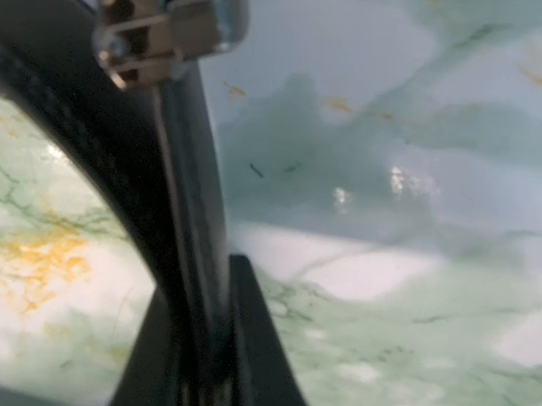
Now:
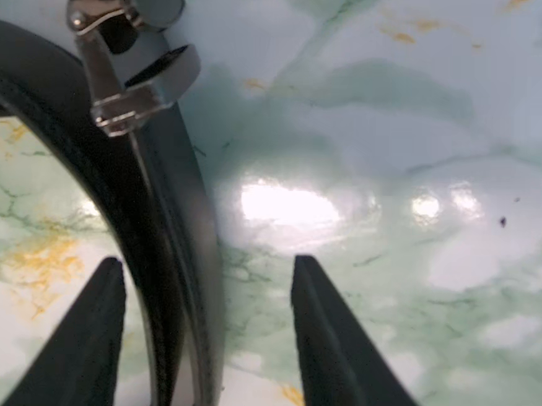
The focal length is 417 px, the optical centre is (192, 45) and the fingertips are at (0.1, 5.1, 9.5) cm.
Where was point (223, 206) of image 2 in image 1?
[271, 235]
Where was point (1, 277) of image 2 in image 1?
out of view
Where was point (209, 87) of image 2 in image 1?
[282, 100]
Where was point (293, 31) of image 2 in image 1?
[407, 51]
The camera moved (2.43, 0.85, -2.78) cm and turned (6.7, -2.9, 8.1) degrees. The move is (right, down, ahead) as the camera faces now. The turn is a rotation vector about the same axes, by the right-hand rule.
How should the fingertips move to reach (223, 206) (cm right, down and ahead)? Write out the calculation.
Match in image 1: (271, 235)
Lens distortion: small
Without the rotation = (271, 235) rotated by (-6.7, 2.9, -8.1) degrees = (330, 284)
Disparity in x = 330 - 223 = 107 px
Pixels from centre = 330 - 192 = 138 px
Depth = (focal length * move right - pixels from centre * move ahead) / disparity = (417 * 2.43 - 138 * (-2.78)) / 107 = (1013.31 - (-383.64)) / 107 = 1396.95 / 107 = 13.1 cm
Right of the camera ≈ 1.0 cm
Down from the camera ≈ 4.7 cm
Offset = (right, down, depth) - fingertips = (1.0, 4.7, 13.1) - (0.1, 5.1, 9.5) = (0.9, -0.4, 3.6) cm
Would the fingertips close on that exact spot? no
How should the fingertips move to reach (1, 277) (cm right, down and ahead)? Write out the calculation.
Match in image 1: out of view, so can't triangulate
Depth by eye ≈ 15.5 cm
Right of the camera ≈ -7.2 cm
Down from the camera ≈ 8.1 cm
Offset = (right, down, depth) - fingertips = (-7.2, 8.1, 15.5) - (0.1, 5.1, 9.5) = (-7.3, 3.0, 6.0) cm
Would the fingertips close on that exact spot? no
